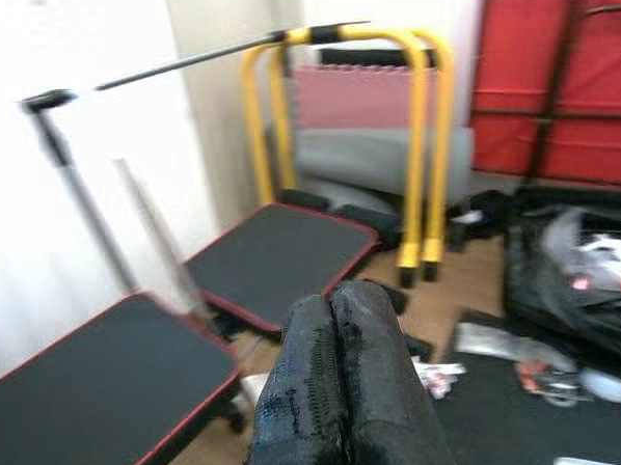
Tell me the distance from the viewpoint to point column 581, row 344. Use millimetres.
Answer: It's about 920 mm away.
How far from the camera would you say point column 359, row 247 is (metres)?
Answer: Around 0.755 m.
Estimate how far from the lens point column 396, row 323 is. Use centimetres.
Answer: Somewhere near 8.3 cm.
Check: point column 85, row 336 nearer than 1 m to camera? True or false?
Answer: True
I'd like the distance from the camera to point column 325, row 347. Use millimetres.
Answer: Roughly 75 mm.
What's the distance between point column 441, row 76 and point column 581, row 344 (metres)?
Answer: They're about 0.749 m apart.
